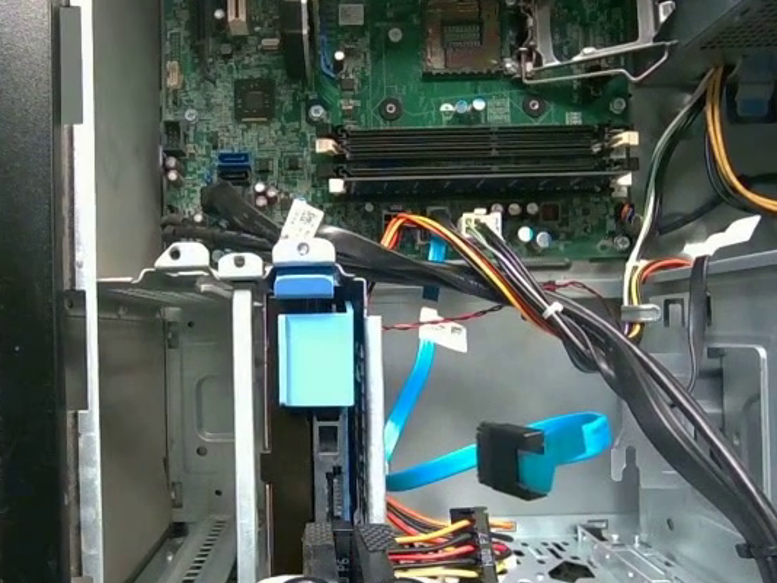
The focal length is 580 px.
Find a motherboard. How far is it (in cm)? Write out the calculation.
Pixel: (364, 95)
Opposite edges: (163, 116), (627, 116)
Size in pixels = 627 − 163 = 464 px
Actual size ≈ 24.3 cm
Depth = focal length × actual size / size in pixels = 580 × 24.3 / 464 = 30.4 cm
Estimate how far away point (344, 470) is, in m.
0.17
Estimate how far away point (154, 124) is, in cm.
29.3
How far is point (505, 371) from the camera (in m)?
0.32
